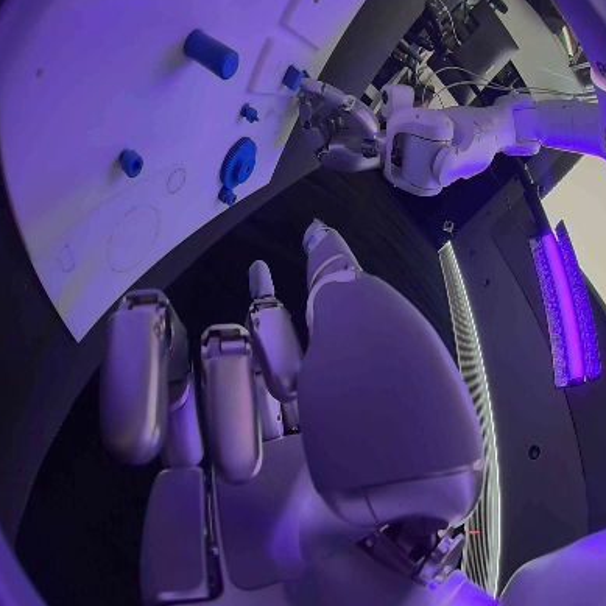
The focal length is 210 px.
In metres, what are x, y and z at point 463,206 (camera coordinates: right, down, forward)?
(2.342, -1.170, 2.411)

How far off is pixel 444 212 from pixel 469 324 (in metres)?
1.440

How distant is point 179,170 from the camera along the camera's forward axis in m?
0.174

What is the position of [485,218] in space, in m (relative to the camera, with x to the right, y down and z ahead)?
(2.579, -0.994, 2.204)

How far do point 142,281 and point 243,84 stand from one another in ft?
0.712

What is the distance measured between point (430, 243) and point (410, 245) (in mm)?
971

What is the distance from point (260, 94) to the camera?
0.199 meters

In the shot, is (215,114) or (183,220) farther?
(183,220)

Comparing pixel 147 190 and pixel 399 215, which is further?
pixel 399 215

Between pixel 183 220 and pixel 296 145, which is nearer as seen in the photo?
pixel 183 220

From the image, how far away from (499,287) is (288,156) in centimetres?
262.0

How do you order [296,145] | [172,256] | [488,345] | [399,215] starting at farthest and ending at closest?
[399,215] > [488,345] > [296,145] > [172,256]

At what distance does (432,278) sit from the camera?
2291 millimetres

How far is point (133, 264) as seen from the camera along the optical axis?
0.604 feet

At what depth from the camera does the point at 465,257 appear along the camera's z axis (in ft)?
7.741

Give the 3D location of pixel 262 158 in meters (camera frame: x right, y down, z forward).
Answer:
(-0.070, -0.195, 0.321)

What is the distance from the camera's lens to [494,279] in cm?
183.4

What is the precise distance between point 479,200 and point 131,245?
3.639 metres

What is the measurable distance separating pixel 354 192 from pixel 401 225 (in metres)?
0.805

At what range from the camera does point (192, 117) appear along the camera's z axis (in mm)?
144

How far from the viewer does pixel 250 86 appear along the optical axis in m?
0.174

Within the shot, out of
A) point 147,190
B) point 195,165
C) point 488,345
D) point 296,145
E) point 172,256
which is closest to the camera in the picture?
point 147,190

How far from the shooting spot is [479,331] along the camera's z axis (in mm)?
1823
